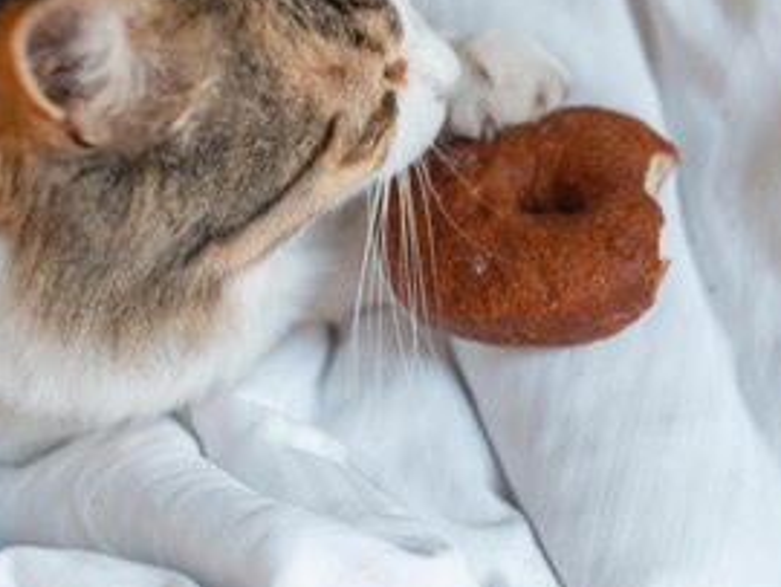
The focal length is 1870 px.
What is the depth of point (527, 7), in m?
0.53
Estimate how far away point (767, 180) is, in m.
0.50
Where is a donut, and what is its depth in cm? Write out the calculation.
Pixel: (533, 229)
Edge pixels: (389, 276), (672, 169)
Size in the image = √((672 − 389)² + (276 − 169)²) = 303 px
True size ≈ 7.5 cm
Depth = focal length × true size ÷ size in the image = 1870 × 7.5 ÷ 303 = 46.3 cm
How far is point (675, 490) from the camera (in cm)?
45.8
